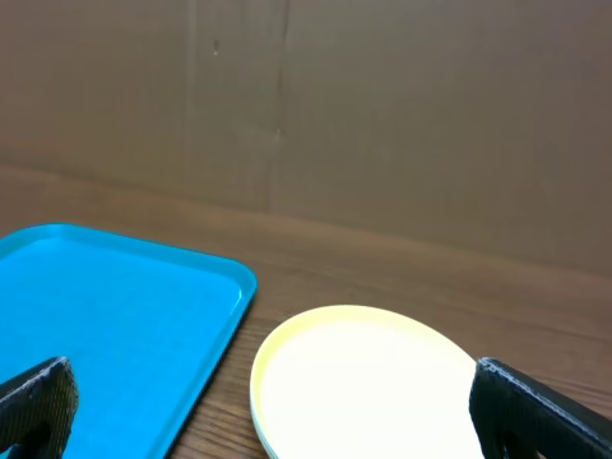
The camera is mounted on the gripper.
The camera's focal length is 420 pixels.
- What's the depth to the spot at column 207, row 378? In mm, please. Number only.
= 313
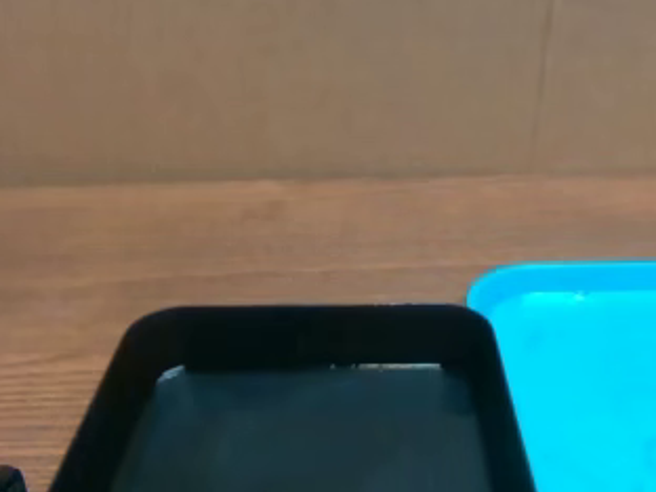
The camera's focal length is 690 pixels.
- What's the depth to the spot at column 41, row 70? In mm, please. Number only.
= 572
